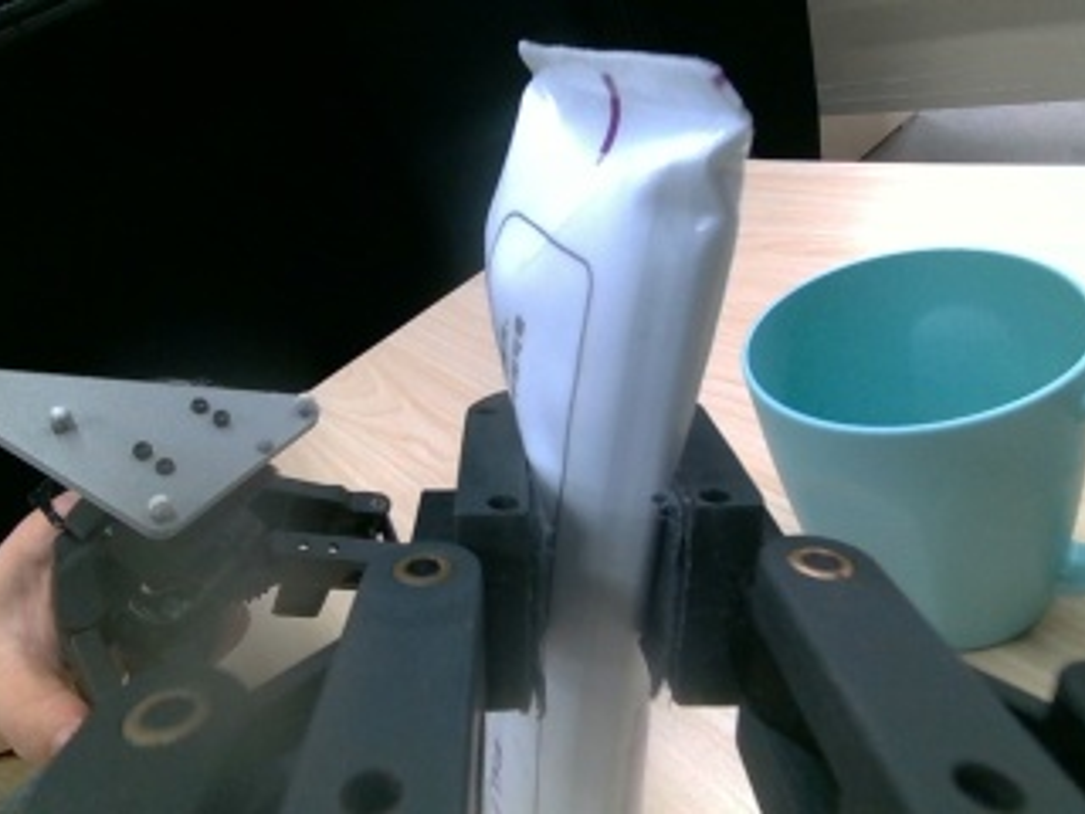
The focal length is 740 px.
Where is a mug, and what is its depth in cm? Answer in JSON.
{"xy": [947, 442], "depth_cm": 17.1}
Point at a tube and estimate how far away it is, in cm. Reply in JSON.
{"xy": [618, 256], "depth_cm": 7.1}
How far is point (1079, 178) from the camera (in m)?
0.399
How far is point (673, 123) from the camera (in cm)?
7.0
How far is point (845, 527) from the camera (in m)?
0.210
